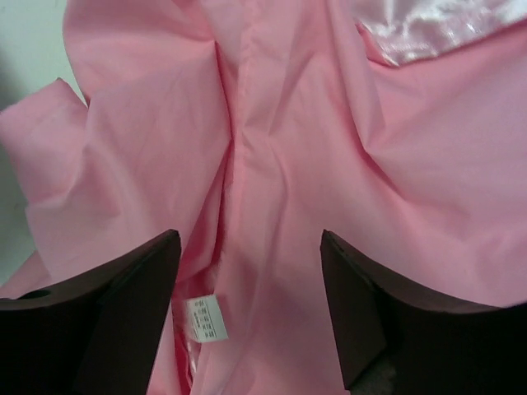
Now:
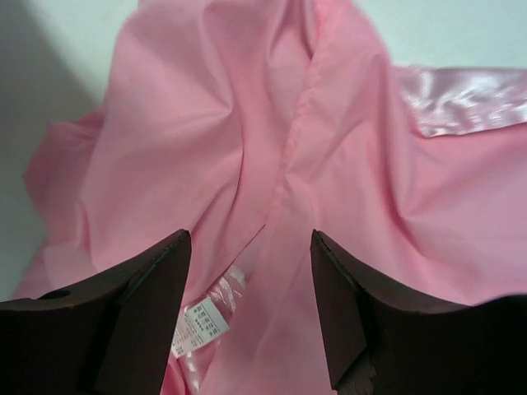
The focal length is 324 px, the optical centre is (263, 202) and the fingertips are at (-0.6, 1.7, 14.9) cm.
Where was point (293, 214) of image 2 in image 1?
[259, 174]
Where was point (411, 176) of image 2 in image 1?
[372, 105]
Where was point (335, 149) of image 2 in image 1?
[292, 91]
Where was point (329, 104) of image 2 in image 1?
[274, 40]
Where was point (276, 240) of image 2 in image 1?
[245, 205]
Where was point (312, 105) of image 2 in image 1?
[256, 45]
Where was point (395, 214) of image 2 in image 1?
[362, 150]
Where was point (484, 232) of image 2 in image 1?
[467, 159]
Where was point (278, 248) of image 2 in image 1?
[249, 214]
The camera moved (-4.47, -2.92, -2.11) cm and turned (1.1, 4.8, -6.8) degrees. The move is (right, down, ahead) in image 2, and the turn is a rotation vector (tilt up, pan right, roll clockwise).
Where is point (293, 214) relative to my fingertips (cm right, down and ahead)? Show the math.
Match in image 1: (259, 174)
Lens distortion: small
With the camera's turn undone = (259, 174) rotated by (-1.1, -4.8, 6.8) degrees = (235, 178)
Disparity in x = 235 − 293 = -58 px
Pixels from centre = 235 − 263 = -28 px
Depth = (focal length × move right − pixels from centre × move ahead) / disparity = (324 × (-4.47) − (-28) × (-2.11)) / (-58) = (-1448.28 − 59.08) / (-58) = -1507.36 / (-58) = 26.0 cm
Right of the camera = (x − centre x) × depth / focal length = (293 − 263) × 26.0 / 324 = 2.4 cm
Down from the camera = (y − centre y) × depth / focal length = (214 − 202) × 26.0 / 324 = 1.0 cm
Offset = (right, down, depth) − fingertips = (2.4, 1.0, 26.0) − (-0.6, 1.7, 14.9) = (3.0, -0.7, 11.1) cm
Between the fingers? no
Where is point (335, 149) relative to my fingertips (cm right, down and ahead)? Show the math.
Match in image 1: (292, 91)
Lens distortion: small
With the camera's turn undone = (292, 91) rotated by (-1.1, -4.8, 6.8) degrees = (277, 101)
Disparity in x = 277 − 335 = -58 px
Pixels from centre = 277 − 263 = 14 px
Depth = (focal length × move right − pixels from centre × move ahead) / disparity = (324 × (-4.47) − 14 × (-2.11)) / (-58) = (-1448.28 − (-29.54)) / (-58) = -1418.74 / (-58) = 24.5 cm
Right of the camera = (x − centre x) × depth / focal length = (335 − 263) × 24.5 / 324 = 5.4 cm
Down from the camera = (y − centre y) × depth / focal length = (149 − 202) × 24.5 / 324 = -4.0 cm
Offset = (right, down, depth) − fingertips = (5.4, -4.0, 24.5) − (-0.6, 1.7, 14.9) = (6.0, -5.7, 9.6) cm
Between the fingers? no
